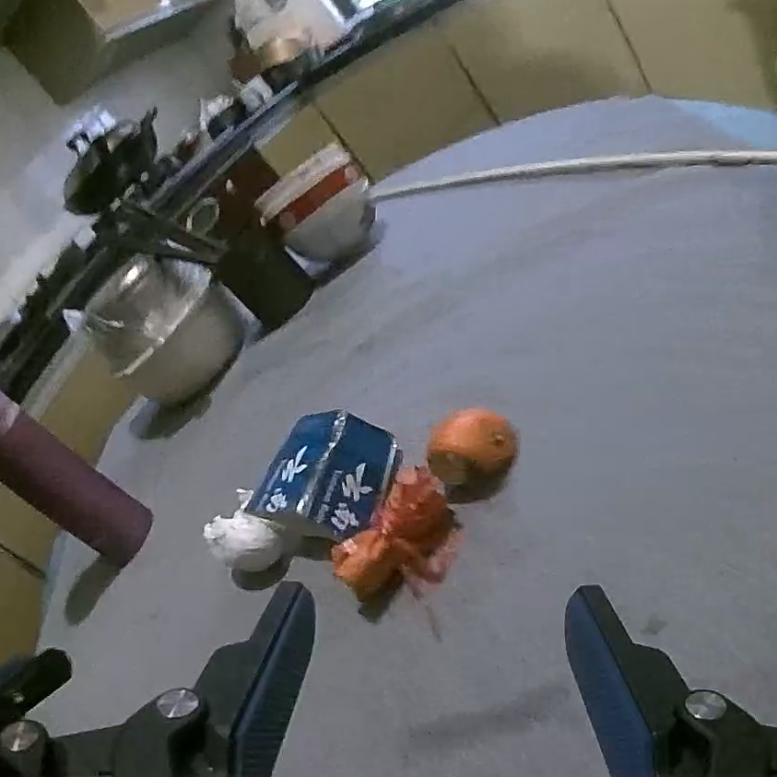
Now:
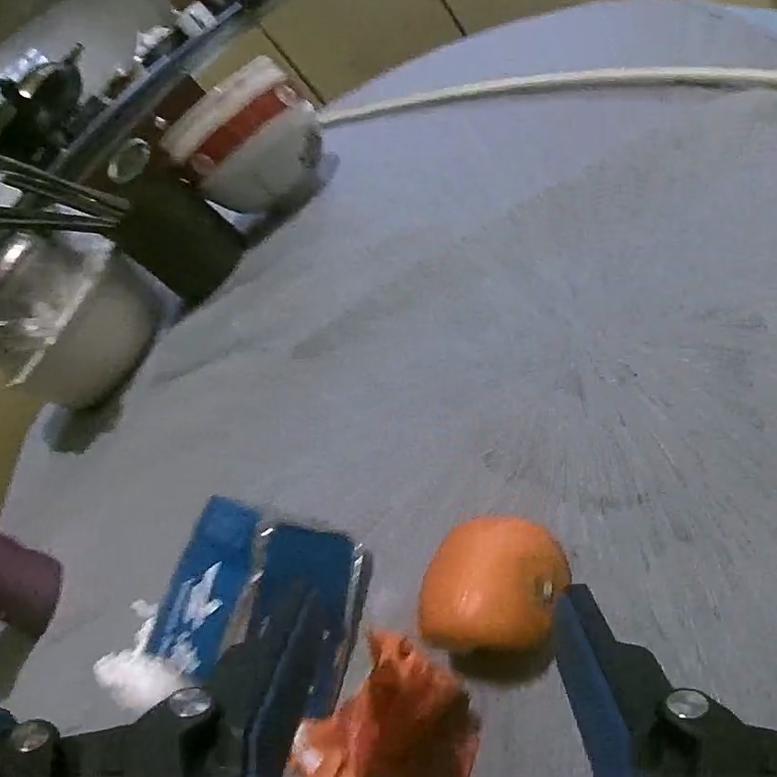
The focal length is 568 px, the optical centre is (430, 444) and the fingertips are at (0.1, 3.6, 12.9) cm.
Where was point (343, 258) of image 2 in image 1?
[388, 292]
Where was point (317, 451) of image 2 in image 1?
[365, 405]
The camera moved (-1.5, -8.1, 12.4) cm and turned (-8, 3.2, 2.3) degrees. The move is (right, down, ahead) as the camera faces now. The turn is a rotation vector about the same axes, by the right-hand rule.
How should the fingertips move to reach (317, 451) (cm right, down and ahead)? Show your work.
Same point in image 1: (365, 405)
Lens distortion: small
With the camera's turn undone = (365, 405) rotated by (8, -3.2, -2.3) degrees = (328, 327)
Disparity in y = 327 - 451 = -124 px
Pixels from centre = 327 - 444 = -117 px
Depth = (focal length * move down - pixels from centre * move ahead) / disparity = (568 * (-8.1) - (-117) * 12.4) / (-124) = (-4600.8 - (-1450.8)) / (-124) = -3150 / (-124) = 25.4 cm
Right of the camera = (x - centre x) * depth / focal length = (317 - 430) * 25.4 / 568 = -5.1 cm
Down from the camera = (y - centre y) * depth / focal length = (451 - 444) * 25.4 / 568 = 0.3 cm
Offset = (right, down, depth) - fingertips = (-5.1, 0.3, 25.4) - (0.1, 3.6, 12.9) = (-5.2, -3.3, 12.5) cm
Between the fingers? no
